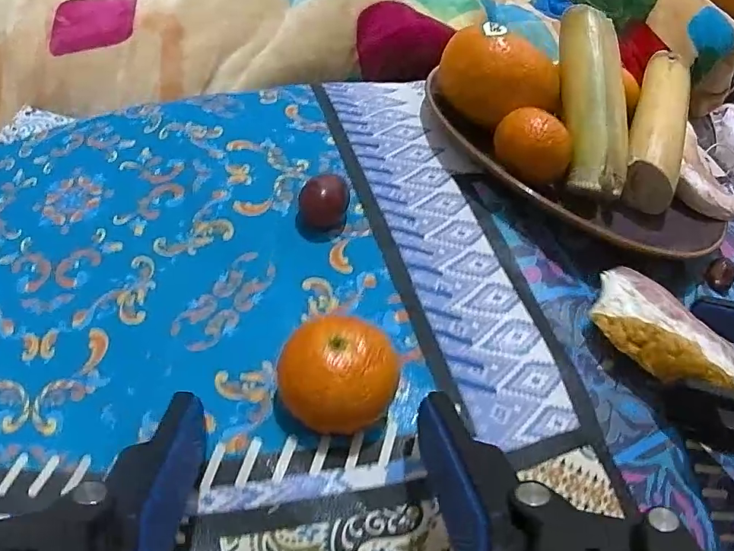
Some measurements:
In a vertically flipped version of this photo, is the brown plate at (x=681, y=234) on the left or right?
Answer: right
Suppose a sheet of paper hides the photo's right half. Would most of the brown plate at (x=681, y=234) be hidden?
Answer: yes
